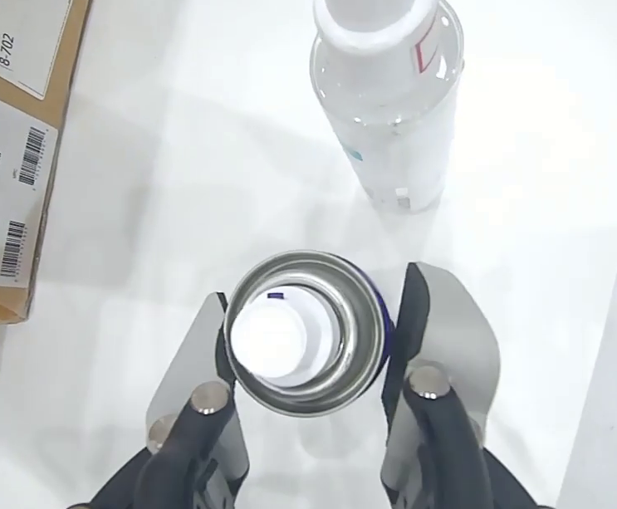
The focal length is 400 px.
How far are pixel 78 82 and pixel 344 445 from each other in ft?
0.858

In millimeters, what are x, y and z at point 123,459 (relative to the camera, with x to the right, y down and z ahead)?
(-107, 119, 223)

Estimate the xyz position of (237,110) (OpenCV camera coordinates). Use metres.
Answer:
(-0.040, -0.074, 0.218)

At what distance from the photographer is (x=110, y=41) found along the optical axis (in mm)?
249

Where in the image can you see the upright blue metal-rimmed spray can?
(306, 355)

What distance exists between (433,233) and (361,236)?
0.033 meters

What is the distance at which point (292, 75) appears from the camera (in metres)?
0.210

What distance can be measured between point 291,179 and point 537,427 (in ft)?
0.519

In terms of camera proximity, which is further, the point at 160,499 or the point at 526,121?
the point at 526,121

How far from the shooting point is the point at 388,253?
0.608ft

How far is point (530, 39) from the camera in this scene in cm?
17.8

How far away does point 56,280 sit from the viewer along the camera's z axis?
9.70 inches

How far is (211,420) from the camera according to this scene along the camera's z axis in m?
0.075

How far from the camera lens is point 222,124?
22.0 centimetres

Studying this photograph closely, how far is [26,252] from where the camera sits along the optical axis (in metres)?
0.238

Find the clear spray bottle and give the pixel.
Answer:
[384,89]

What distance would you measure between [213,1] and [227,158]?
0.307 ft

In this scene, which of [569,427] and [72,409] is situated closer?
[569,427]

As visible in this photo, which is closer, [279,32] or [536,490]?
[536,490]
